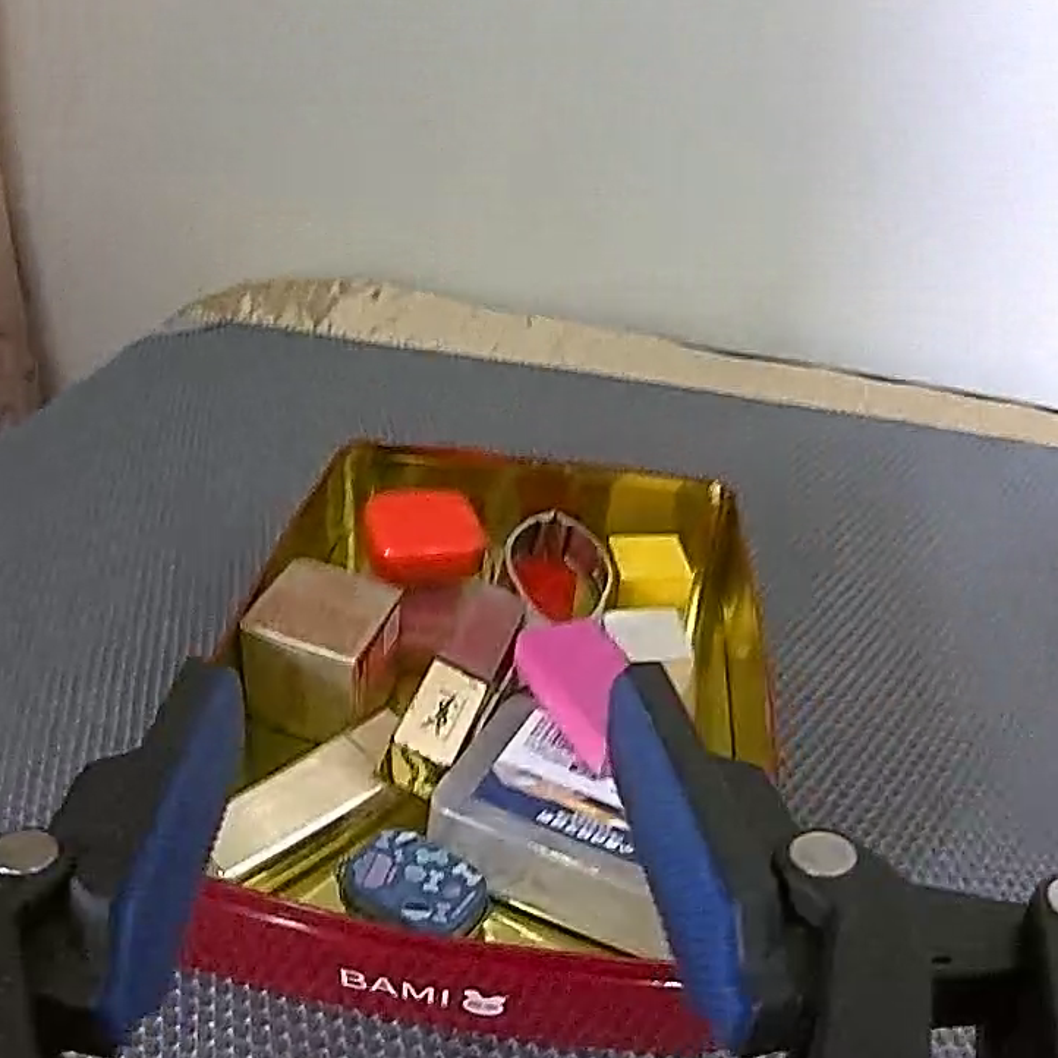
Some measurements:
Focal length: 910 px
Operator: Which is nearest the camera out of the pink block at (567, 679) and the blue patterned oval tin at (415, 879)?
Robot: the blue patterned oval tin
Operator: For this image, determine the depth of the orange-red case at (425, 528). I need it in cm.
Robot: 36.6 centimeters
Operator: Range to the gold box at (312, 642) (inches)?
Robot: 11.6 inches
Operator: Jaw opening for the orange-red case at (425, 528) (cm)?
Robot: 5.1 centimeters
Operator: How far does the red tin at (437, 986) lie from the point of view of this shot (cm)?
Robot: 20.4 centimeters
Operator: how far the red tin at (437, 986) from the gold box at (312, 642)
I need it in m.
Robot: 0.124 meters
